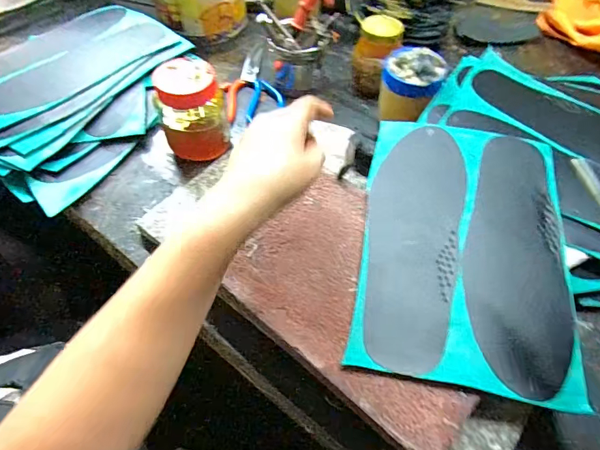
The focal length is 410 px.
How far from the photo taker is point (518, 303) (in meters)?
0.358

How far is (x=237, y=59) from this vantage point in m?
0.666

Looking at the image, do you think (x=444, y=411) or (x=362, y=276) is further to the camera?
(x=362, y=276)

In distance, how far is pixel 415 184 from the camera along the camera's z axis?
42.9 cm

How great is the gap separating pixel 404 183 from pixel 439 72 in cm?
16.7

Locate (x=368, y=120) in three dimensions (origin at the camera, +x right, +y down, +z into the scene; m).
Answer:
(0.096, -0.147, 0.573)

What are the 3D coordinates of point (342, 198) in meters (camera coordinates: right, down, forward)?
(0.046, -0.028, 0.436)

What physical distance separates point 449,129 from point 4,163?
0.519 m

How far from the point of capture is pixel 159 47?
60.9cm

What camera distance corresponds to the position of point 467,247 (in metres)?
0.389

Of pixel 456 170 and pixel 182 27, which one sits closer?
pixel 456 170

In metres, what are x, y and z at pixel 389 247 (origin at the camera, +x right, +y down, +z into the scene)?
(0.086, 0.022, 0.391)

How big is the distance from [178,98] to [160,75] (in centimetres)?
3.9

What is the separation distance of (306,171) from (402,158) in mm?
165

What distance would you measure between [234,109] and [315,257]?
0.975 feet

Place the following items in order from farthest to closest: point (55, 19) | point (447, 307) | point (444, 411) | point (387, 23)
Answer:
point (55, 19) > point (387, 23) > point (447, 307) > point (444, 411)

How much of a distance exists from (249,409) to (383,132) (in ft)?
1.327

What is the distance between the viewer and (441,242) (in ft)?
1.288

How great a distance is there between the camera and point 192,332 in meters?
0.295

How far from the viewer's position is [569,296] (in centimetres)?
36.0

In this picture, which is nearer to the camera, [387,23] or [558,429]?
[558,429]

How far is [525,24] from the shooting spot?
27.89 inches

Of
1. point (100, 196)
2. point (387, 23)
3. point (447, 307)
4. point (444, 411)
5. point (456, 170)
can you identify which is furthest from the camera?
point (387, 23)
